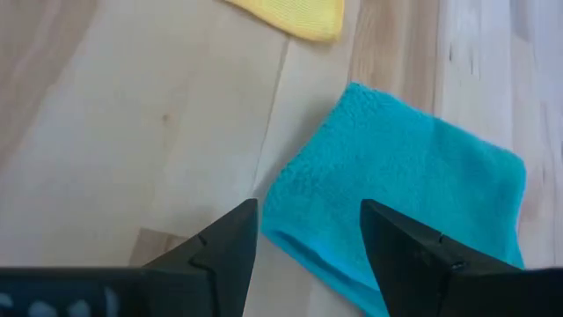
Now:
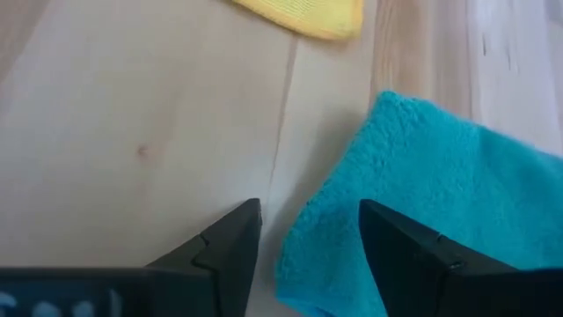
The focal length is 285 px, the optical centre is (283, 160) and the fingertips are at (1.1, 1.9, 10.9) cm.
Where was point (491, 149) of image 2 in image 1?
[441, 134]
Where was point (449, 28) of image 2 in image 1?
[421, 37]
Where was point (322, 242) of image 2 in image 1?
[298, 192]
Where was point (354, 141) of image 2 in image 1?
[326, 119]
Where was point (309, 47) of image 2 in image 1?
[298, 47]
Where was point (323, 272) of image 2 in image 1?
[297, 212]
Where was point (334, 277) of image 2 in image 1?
[305, 217]
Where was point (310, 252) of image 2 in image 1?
[288, 200]
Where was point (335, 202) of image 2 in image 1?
[309, 164]
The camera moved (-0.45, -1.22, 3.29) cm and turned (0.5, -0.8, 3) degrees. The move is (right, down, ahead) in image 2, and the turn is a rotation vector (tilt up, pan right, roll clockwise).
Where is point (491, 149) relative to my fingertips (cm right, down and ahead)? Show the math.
In image 1: (441, 134)
Lens distortion: small
With the camera's turn undone = (441, 134) rotated by (-0.5, 0.8, -3) degrees = (445, 128)
Shift in x = 445 − 491 = -46 px
Pixels from centre = 445 − 283 = 162 px
Depth = (focal length × move right − pixels from centre × move ahead) / shift = (285 × (-0.45) − 162 × 3.29) / (-46) = (-128.25 − 532.98) / (-46) = -661.23 / (-46) = 14.4 cm
Right of the camera = (x − centre x) × depth / focal length = (491 − 283) × 14.4 / 285 = 10.5 cm
Down from the camera = (y − centre y) × depth / focal length = (149 − 160) × 14.4 / 285 = -0.6 cm
From the fingertips = (right, down, depth) − fingertips = (10.5, -0.6, 14.4) − (1.1, 1.9, 10.9) = (9.4, -2.5, 3.5) cm
Would the fingertips close on that exact spot? no
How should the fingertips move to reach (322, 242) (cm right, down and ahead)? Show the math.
In image 1: (298, 192)
Lens distortion: small
With the camera's turn undone = (298, 192) rotated by (-0.5, 0.8, -3) degrees = (304, 194)
Shift in y = 194 − 242 = -48 px
Pixels from centre = 194 − 160 = 34 px
Depth = (focal length × move down − pixels from centre × move ahead) / shift = (285 × (-1.22) − 34 × 3.29) / (-48) = (-347.7 − 111.86) / (-48) = -459.56 / (-48) = 9.6 cm
Right of the camera = (x − centre x) × depth / focal length = (322 − 283) × 9.6 / 285 = 1.3 cm
Down from the camera = (y − centre y) × depth / focal length = (242 − 160) × 9.6 / 285 = 2.8 cm
From the fingertips = (right, down, depth) − fingertips = (1.3, 2.8, 9.6) − (1.1, 1.9, 10.9) = (0.2, 0.9, -1.3) cm
Would the fingertips close on that exact spot? yes
